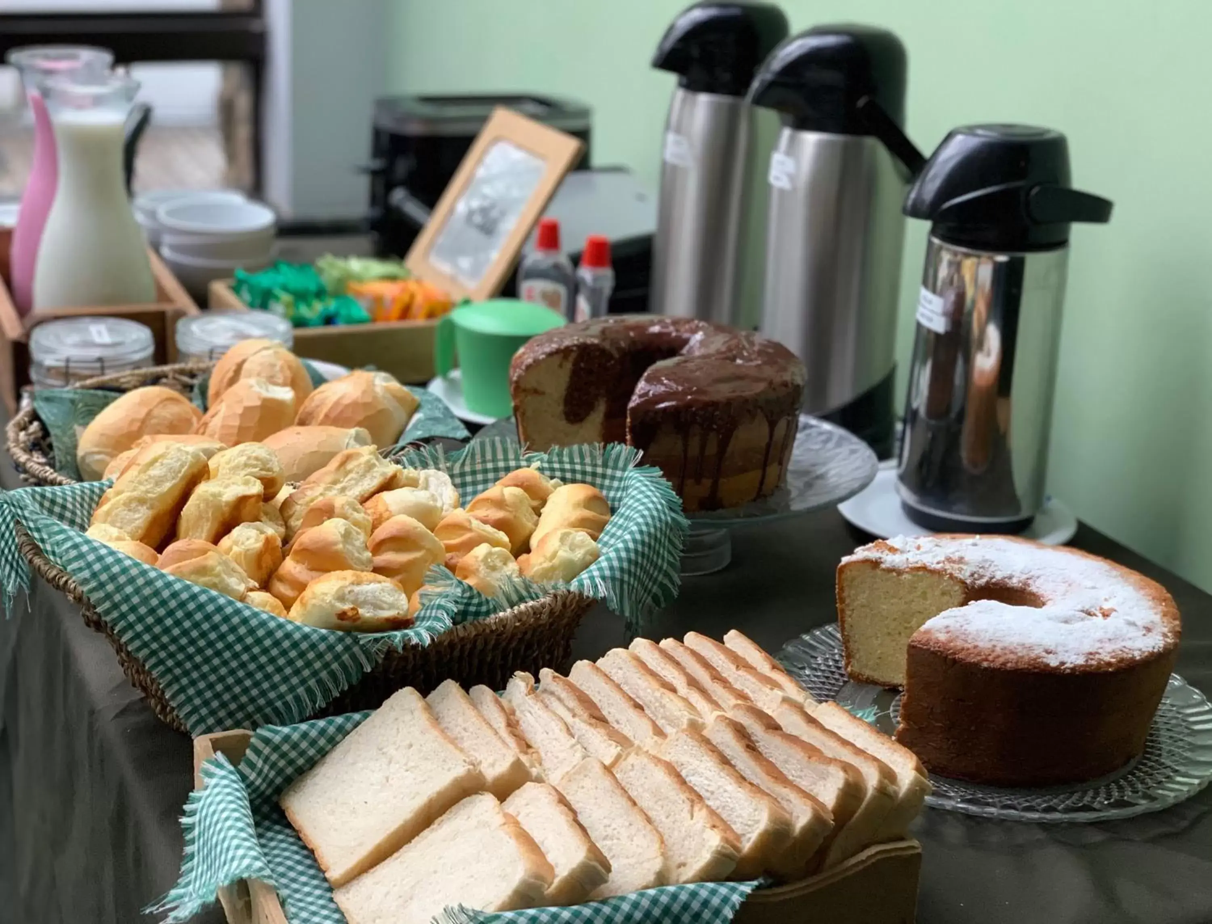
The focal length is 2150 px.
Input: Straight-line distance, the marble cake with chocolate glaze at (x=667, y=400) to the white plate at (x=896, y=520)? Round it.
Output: 25cm
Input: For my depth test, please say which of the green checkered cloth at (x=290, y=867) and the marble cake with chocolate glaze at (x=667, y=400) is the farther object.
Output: The marble cake with chocolate glaze
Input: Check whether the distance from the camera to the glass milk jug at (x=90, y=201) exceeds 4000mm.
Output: Nope
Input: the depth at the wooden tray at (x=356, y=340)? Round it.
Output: 206cm
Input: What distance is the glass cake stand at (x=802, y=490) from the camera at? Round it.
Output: 168cm
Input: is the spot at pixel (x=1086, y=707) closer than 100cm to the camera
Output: Nope
